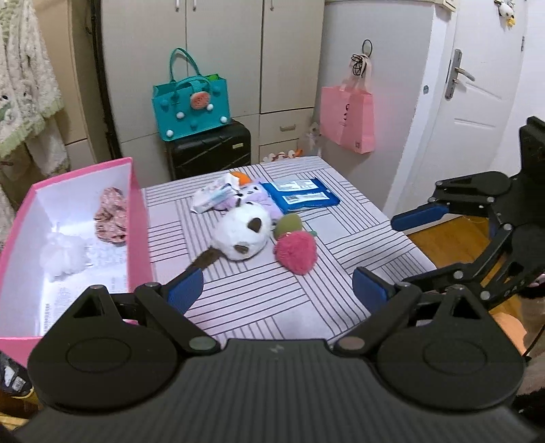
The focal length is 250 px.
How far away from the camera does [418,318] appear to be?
80 millimetres

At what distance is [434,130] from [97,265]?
1.161 m

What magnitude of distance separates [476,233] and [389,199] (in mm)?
1035

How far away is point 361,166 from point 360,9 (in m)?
0.765

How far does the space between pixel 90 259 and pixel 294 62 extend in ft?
4.020

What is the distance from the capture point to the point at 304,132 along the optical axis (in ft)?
4.744

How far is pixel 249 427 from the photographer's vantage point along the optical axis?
3.2 cm

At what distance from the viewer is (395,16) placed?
2.251 ft

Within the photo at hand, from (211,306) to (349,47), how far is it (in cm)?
120.7

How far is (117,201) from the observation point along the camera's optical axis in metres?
0.324

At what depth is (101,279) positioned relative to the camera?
0.966ft

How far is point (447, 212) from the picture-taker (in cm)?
20.3

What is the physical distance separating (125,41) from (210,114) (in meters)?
0.495

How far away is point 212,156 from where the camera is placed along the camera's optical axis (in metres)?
0.992

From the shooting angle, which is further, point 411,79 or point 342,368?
point 411,79

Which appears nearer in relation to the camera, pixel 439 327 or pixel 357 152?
pixel 439 327

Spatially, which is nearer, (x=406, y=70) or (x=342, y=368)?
(x=342, y=368)

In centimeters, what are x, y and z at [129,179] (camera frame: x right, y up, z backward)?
(-19.9, 4.2, -30.6)

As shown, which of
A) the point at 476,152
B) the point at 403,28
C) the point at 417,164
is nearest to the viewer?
the point at 403,28

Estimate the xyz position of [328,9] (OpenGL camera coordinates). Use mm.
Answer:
(280, 1054, -1008)

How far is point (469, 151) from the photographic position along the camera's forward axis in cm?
104.2

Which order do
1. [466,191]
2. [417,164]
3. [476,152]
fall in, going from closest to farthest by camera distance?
[466,191] < [417,164] < [476,152]

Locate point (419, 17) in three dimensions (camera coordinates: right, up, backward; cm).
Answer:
(51.5, 69.0, -59.7)
